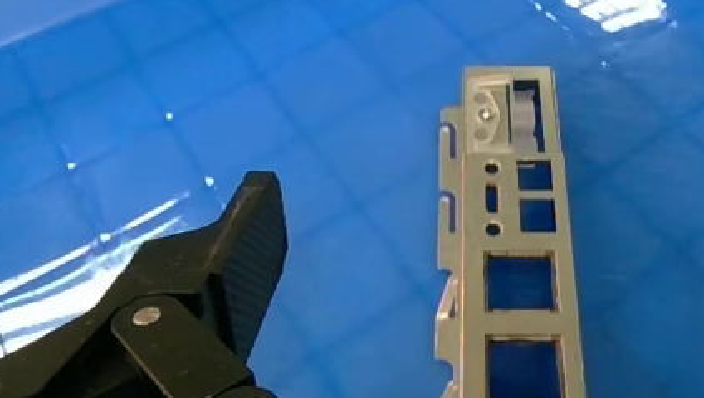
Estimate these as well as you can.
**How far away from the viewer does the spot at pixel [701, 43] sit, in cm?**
Roughly 25.1 centimeters from the viewpoint.

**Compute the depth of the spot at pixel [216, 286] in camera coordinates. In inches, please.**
Somewhere near 5.0 inches.

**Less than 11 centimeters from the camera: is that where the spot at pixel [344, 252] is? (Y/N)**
N

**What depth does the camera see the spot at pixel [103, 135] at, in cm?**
That's 28.2 centimeters.

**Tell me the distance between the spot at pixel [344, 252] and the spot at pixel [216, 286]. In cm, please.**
Straight line: 10.9 centimeters.

